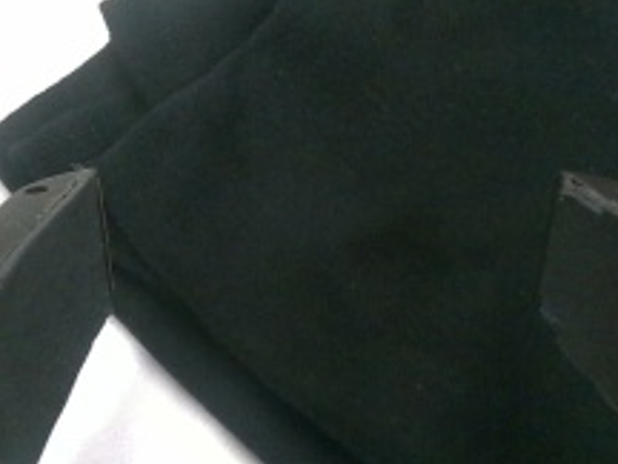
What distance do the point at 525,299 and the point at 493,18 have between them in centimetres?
6.6

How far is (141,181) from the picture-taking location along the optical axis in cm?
13.3

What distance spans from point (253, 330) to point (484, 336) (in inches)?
1.88

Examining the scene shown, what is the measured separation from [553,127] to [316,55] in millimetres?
58

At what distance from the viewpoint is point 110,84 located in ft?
0.49

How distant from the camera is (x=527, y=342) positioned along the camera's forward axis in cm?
13.0

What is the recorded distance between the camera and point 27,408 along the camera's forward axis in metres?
0.08

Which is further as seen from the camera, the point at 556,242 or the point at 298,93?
the point at 298,93

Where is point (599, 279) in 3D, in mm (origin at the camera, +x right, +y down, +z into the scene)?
(44, 7, 95)

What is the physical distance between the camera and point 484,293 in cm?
13.3

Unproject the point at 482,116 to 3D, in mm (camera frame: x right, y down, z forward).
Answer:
(39, -26, 144)

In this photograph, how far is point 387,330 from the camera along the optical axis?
12.6cm

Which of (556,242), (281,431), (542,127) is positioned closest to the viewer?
(556,242)

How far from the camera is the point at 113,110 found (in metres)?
0.14

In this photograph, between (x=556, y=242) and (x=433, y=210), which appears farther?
(x=433, y=210)

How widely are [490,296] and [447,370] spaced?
0.02 m

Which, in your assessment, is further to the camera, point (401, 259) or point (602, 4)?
point (602, 4)

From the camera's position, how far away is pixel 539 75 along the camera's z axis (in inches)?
5.91

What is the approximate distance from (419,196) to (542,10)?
0.06m

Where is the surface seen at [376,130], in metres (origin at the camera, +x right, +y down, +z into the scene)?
(0.015, -0.022, 0.139)

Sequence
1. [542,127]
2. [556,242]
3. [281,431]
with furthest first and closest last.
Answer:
[542,127] → [281,431] → [556,242]

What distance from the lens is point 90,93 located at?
14.7 centimetres
